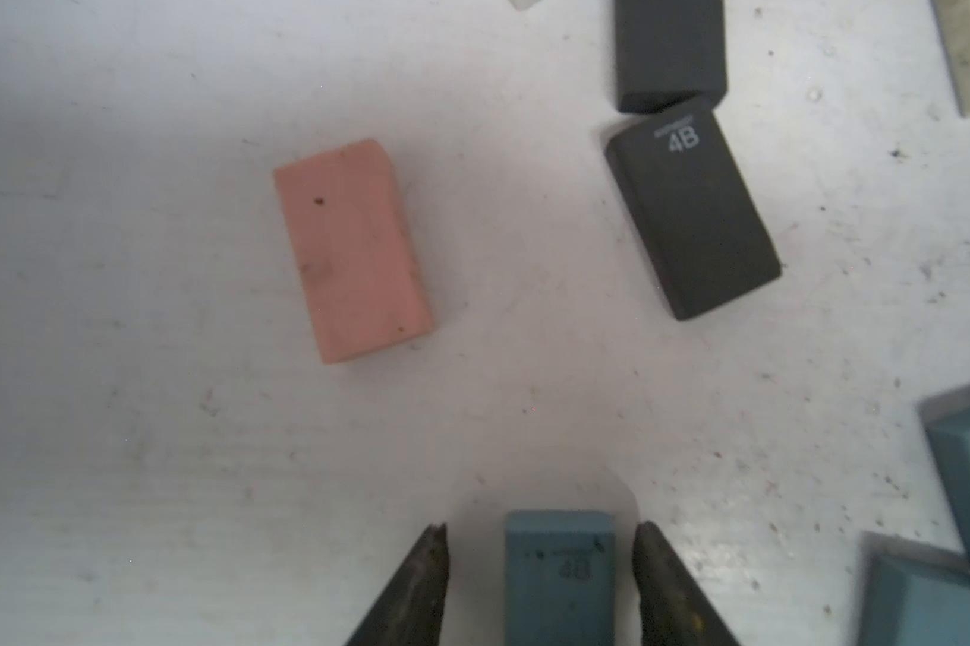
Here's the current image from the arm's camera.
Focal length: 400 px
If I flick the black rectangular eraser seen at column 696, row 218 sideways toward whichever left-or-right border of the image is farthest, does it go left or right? left
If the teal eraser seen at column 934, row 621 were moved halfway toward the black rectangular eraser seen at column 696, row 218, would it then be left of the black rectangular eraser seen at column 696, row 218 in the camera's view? no
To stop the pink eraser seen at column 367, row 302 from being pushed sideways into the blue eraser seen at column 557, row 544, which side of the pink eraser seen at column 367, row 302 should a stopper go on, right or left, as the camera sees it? right
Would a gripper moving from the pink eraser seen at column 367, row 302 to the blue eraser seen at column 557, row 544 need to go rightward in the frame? yes
